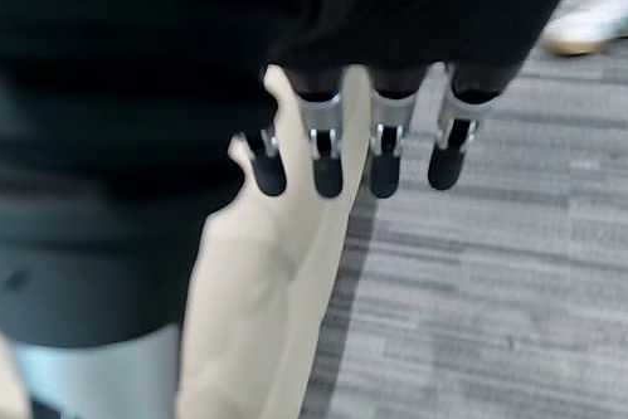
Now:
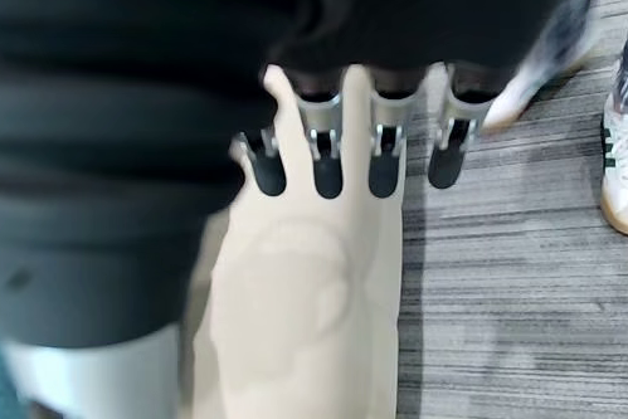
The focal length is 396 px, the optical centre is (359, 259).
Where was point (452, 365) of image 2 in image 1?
[366, 374]
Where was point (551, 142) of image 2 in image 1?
[501, 184]
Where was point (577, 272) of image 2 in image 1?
[497, 308]
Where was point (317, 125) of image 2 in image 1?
on the gripper
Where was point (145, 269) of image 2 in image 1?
on the gripper
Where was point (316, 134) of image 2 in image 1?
on the gripper
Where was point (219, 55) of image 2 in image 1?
on the gripper
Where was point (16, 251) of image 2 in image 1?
on the gripper
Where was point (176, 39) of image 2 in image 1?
on the gripper
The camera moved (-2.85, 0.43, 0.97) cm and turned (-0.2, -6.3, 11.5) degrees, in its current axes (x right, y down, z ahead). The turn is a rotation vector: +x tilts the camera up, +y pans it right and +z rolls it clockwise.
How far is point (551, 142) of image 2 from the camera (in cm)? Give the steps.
Same point in image 1: (501, 184)
Lens distortion: small
With the camera's turn undone = (501, 184) rotated by (0.2, 6.3, -11.5) degrees = (533, 147)
Parallax in x = 533 - 551 = -18 px
Pixels from centre = 533 - 359 = 174 px
Depth = (focal length * move right - pixels from centre * move ahead) / parallax = (396 * (-2.85) - 174 * 0.97) / (-18) = (-1128.6 - 168.78) / (-18) = -1297.38 / (-18) = 72.1 cm
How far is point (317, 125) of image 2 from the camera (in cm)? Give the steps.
Same point in image 1: it moves with the camera, so can't triangulate
Depth by eye ≈ 14.5 cm
